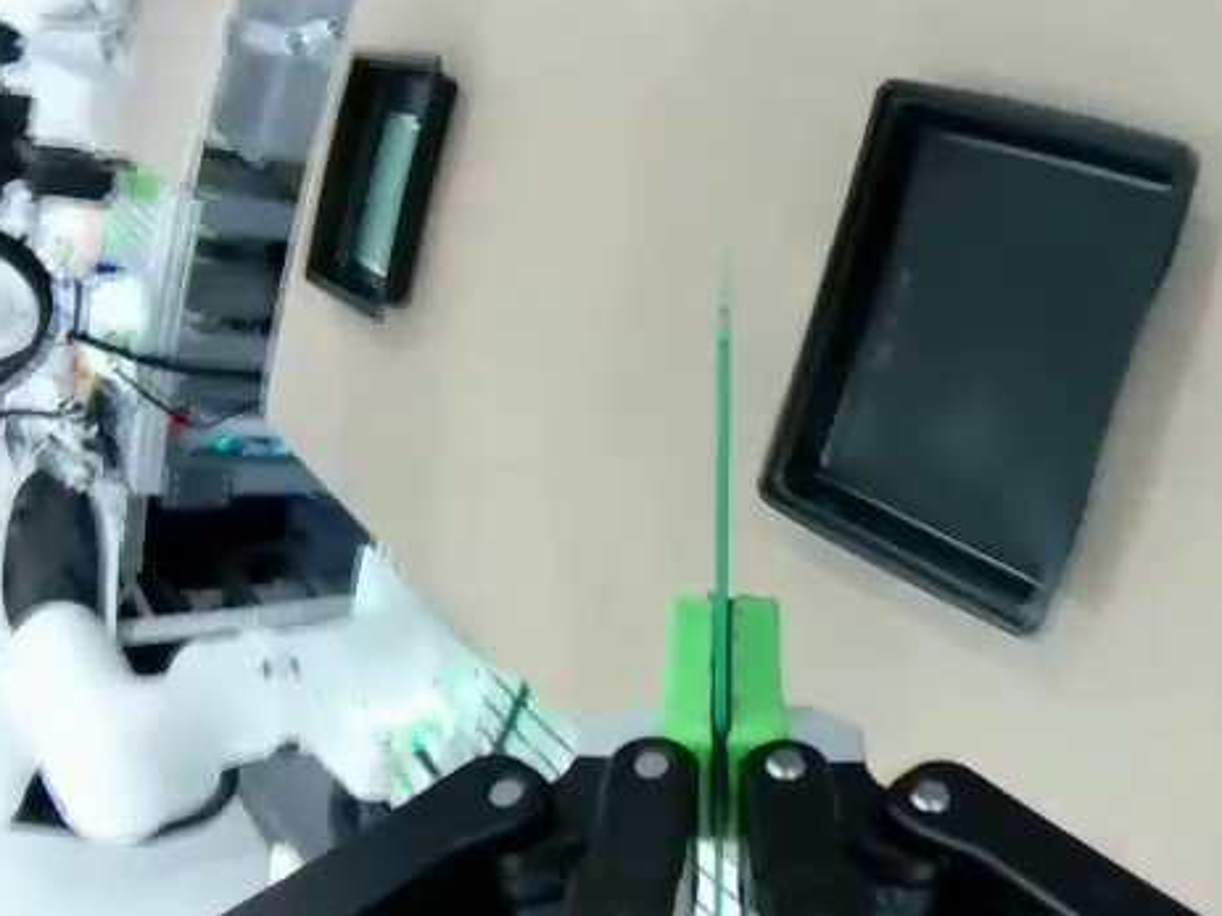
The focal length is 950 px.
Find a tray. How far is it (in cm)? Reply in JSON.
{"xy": [1009, 228], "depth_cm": 36.8}
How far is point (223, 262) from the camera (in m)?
2.195
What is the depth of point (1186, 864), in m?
0.302
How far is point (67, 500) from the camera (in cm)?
158.1
